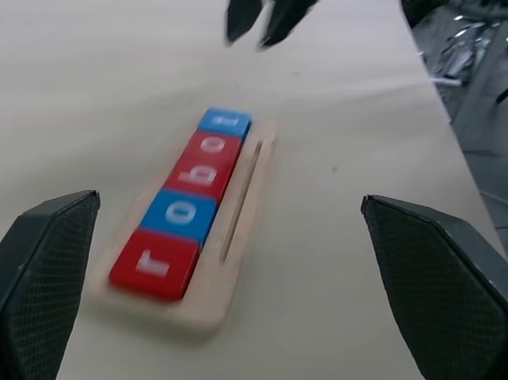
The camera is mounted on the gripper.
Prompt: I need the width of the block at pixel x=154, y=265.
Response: about 0.034 metres

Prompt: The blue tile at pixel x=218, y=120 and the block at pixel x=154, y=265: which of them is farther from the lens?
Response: the blue tile

